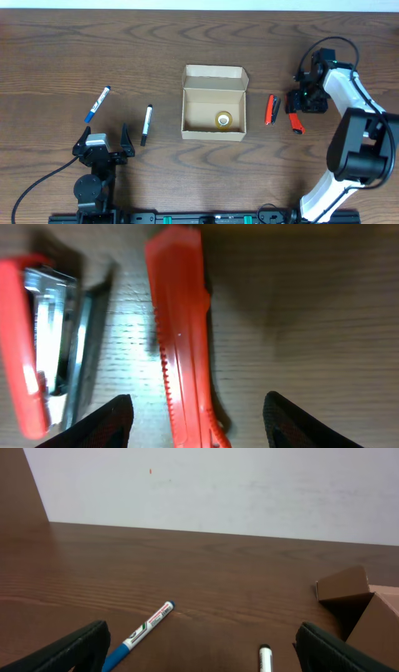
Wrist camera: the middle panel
[INFO] end effector tip to the knife at (184, 342) distance (cm): 3.2
